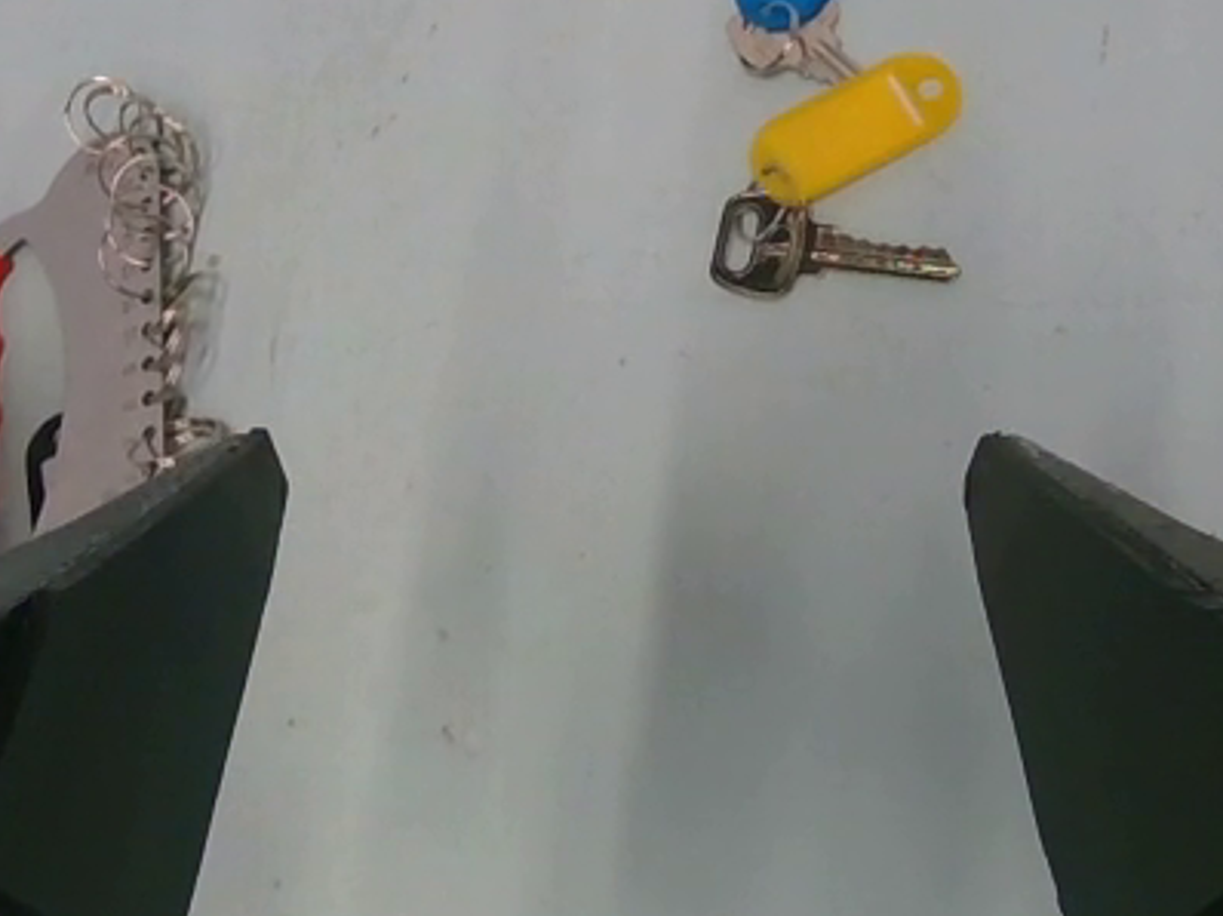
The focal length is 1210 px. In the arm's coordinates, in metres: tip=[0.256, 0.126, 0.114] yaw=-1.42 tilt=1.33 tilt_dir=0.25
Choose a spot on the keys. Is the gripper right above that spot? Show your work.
Keys: at (858, 127)
Going straight down, the gripper lands at: (822, 613)
Gap right in the picture ≈ 0.017 m
Gap up in the picture ≈ 0.103 m
Picture right, in the arm's axes = (cos(yaw), sin(yaw)) = (cos(-1.42), sin(-1.42)) = (0.150, -0.989)
Picture up, in the arm's axes = (-sin(yaw), cos(yaw)) = (0.989, 0.150)
Move = gap right × picture right + gap up × picture up = 0.017 × (0.150, -0.989) + 0.103 × (0.989, 0.150) = (0.104, -0.001) m
Target = tip + move = (0.256, 0.126) + (0.104, -0.001) = (0.360, 0.125) m
Length of the move = √(0.104² + (-0.001)²) = 0.104 m
Lined up (within 0.02 m)? 0.104 ≥ 0.02, so no
